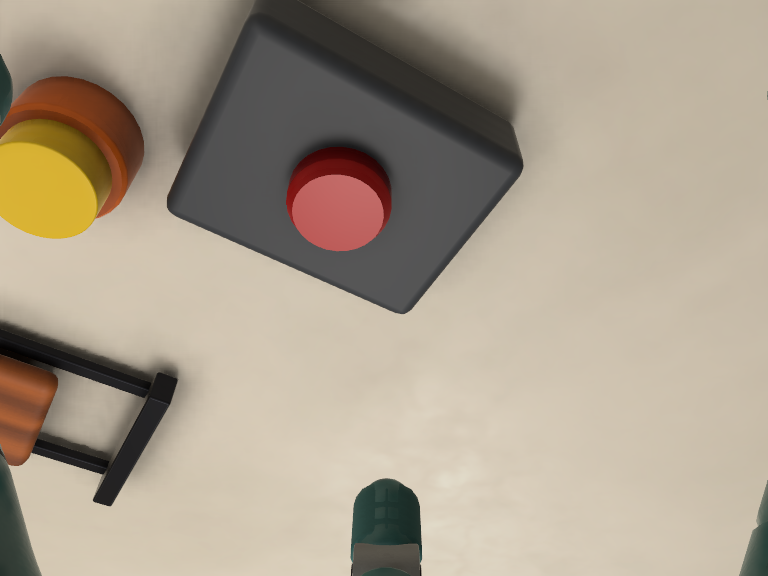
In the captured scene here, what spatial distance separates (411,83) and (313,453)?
0.339 m

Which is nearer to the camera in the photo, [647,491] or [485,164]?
[485,164]

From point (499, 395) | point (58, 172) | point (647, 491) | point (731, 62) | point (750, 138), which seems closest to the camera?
point (58, 172)

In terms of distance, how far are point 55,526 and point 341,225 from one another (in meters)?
0.487

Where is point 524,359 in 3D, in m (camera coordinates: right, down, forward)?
(0.101, 0.051, 0.494)

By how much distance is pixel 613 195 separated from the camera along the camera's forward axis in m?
0.406

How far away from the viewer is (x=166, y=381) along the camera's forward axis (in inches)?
19.49

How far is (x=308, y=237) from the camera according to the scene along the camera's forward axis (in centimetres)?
34.2

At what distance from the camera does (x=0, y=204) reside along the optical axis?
0.344 m

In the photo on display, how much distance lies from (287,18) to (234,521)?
47.6 cm

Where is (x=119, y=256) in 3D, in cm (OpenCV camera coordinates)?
(-16.8, -2.0, 43.8)

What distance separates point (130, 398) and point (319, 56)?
1.089ft

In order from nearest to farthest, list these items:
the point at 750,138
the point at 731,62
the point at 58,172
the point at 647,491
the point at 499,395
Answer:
the point at 58,172
the point at 731,62
the point at 750,138
the point at 499,395
the point at 647,491

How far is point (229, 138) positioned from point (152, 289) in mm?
166

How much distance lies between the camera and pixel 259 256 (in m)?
0.437

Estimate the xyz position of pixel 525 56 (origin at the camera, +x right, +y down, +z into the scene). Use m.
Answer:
(0.072, -0.118, 0.353)

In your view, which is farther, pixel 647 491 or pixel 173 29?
pixel 647 491

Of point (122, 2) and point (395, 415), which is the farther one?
point (395, 415)

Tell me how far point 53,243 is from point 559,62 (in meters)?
0.319

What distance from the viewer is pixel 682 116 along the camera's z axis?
14.71 inches

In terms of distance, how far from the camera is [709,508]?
2.009 ft

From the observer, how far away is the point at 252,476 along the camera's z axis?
588mm

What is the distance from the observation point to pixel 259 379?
511 mm
